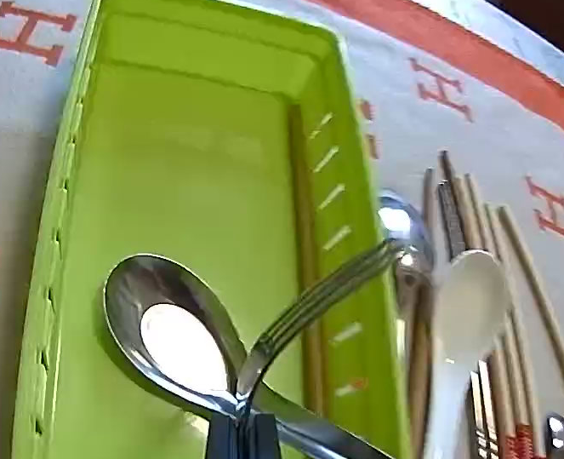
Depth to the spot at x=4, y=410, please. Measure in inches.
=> 5.9 in
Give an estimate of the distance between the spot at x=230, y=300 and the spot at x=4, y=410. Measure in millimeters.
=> 95 mm
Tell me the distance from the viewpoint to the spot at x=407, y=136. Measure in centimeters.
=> 30.5 cm
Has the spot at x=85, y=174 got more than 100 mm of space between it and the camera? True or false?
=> true
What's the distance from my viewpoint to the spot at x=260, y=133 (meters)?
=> 0.256 m
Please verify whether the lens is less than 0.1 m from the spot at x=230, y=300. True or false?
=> false
